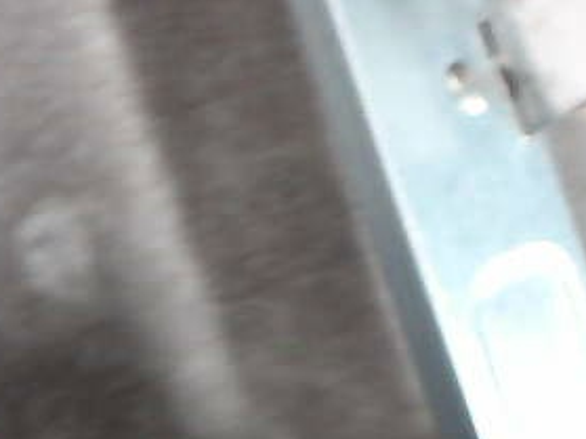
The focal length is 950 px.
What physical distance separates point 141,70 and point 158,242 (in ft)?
0.081

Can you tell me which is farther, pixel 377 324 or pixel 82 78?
pixel 377 324

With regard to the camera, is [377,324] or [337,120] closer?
[337,120]

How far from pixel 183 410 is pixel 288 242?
0.107 feet

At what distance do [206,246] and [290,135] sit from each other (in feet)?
0.085

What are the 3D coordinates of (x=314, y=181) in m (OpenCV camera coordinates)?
(0.003, -0.006, 0.157)

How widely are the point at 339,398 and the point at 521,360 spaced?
0.053 metres

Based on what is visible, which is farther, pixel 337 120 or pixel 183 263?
pixel 183 263

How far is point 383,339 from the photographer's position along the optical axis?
159 millimetres

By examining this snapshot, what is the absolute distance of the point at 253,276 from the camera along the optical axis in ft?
0.477

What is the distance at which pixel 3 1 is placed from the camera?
0.430 ft

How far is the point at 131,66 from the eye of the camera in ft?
0.461

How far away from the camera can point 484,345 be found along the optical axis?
0.099 m

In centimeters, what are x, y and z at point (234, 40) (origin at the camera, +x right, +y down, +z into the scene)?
(-0.9, -2.7, 15.3)

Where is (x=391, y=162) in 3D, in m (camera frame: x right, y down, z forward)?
(0.010, -0.006, 0.097)

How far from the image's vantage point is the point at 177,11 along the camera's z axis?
0.148m

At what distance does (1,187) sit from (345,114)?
1.93 inches

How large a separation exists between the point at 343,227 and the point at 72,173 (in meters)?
0.047

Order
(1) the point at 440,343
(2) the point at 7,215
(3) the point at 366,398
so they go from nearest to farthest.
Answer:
(1) the point at 440,343 < (2) the point at 7,215 < (3) the point at 366,398

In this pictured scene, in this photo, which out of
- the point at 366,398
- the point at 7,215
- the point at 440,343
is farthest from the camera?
the point at 366,398

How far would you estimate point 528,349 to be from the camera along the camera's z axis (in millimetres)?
103

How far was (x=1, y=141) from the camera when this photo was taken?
0.126 metres

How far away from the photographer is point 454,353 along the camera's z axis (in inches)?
3.80
